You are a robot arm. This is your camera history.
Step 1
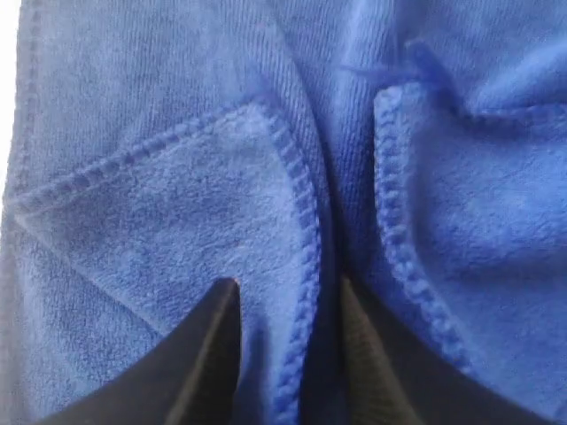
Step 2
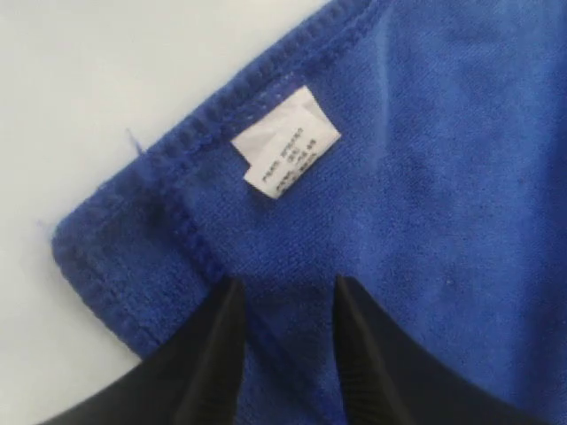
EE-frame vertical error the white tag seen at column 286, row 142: 4.3 cm up
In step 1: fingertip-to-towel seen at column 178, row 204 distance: 4.2 cm
